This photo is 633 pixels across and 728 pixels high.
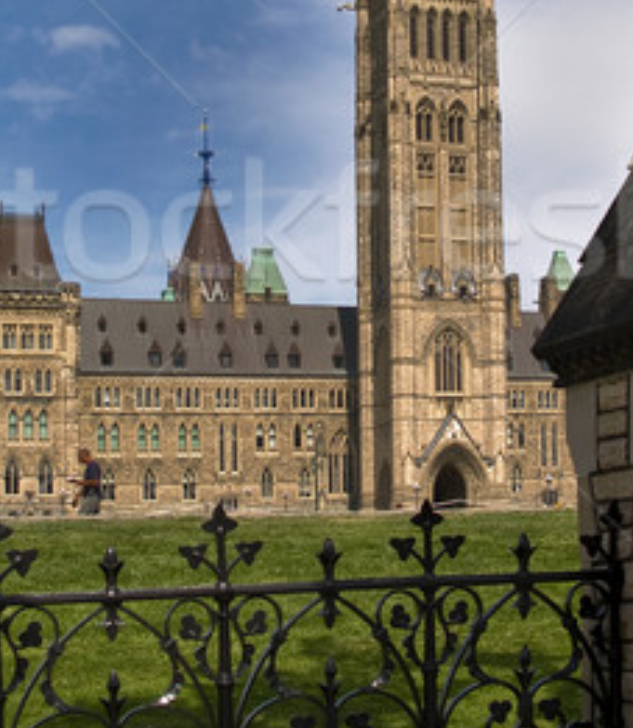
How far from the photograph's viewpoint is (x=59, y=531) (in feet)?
88.4

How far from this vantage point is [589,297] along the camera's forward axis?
23.5 feet

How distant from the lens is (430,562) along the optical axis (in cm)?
633

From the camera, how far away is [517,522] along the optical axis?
30708 millimetres

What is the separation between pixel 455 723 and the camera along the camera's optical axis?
36.0 feet

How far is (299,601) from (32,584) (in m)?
3.61

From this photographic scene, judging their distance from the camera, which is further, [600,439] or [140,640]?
[140,640]

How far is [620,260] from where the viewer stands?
7.04m

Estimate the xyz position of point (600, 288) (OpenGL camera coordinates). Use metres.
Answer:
(1.33, 0.36, -7.08)

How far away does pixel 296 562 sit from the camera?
19.7 m

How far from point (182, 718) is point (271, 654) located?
4.85 meters

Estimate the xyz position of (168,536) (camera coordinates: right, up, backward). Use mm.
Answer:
(-2273, -2632, -23622)

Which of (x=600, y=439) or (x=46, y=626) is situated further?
(x=46, y=626)

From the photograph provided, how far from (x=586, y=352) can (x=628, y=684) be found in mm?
1484

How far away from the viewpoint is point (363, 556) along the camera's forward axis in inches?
835

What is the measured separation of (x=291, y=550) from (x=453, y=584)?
14632mm

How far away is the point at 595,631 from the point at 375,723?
3.96 metres

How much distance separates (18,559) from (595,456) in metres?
2.77

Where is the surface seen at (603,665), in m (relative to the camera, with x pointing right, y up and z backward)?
(1.28, -1.33, -6.88)

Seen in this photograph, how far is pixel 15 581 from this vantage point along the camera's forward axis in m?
16.6
